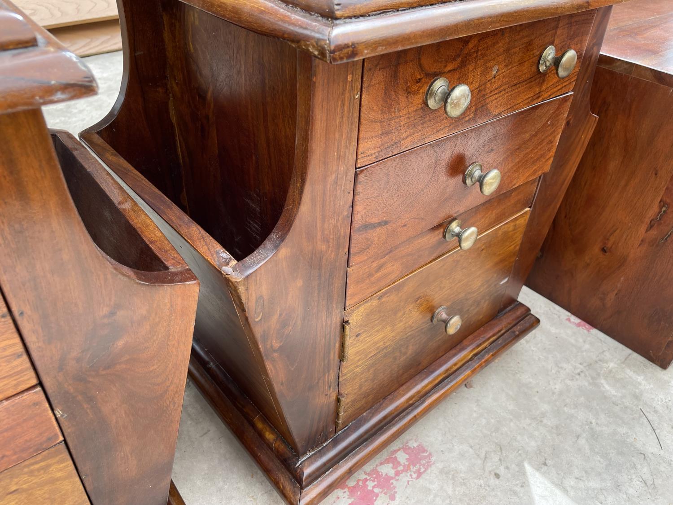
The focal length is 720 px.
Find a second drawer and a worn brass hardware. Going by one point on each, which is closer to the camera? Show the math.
Second drawer: pixel (441, 177), depth ≈ 74.8 cm
Worn brass hardware: pixel (448, 97), depth ≈ 66.0 cm
Compare the depths: 66.0 < 74.8
Closer to the camera: worn brass hardware
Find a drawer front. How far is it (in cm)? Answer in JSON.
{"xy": [466, 65], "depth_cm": 67.3}
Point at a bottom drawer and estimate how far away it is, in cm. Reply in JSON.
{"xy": [412, 309], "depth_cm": 86.7}
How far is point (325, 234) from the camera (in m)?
0.680
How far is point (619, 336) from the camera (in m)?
1.223
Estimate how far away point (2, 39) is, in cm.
45.4
